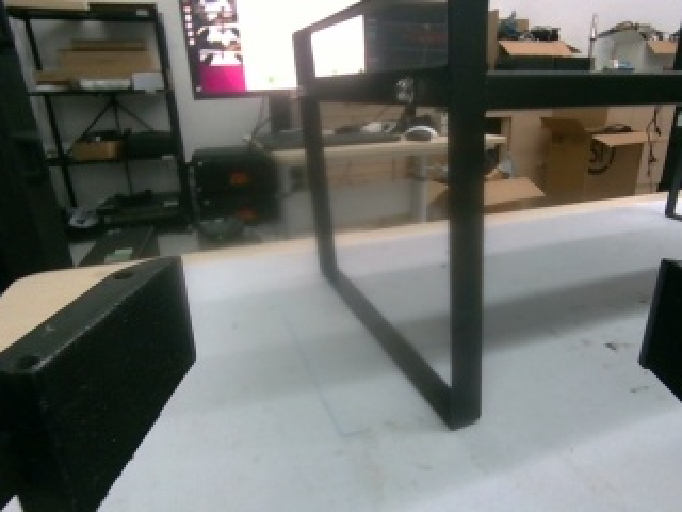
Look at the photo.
1. Out of point x=233, y=318 and point x=599, y=212, which is closer in?
1: point x=233, y=318 2: point x=599, y=212
1
2. i need the depth for point x=335, y=487
1: 48.7 centimeters 2: 18.1 centimeters 3: 29.7 centimeters
2
3. Estimate how far point x=335, y=487 lies from point x=195, y=374 in the physical scene.
1: 11.2 centimeters 2: 7.6 centimeters
1
4. I want to know how far point x=195, y=327 is from point x=322, y=267.
1: 19.8 centimeters 2: 32.8 centimeters 3: 11.9 centimeters
3
5. depth from camera for point x=322, y=267
1: 38.5 centimeters 2: 59.5 centimeters
1
6. Would you say point x=195, y=374 or point x=237, y=193 is farther from the camera?
1: point x=195, y=374 2: point x=237, y=193
2
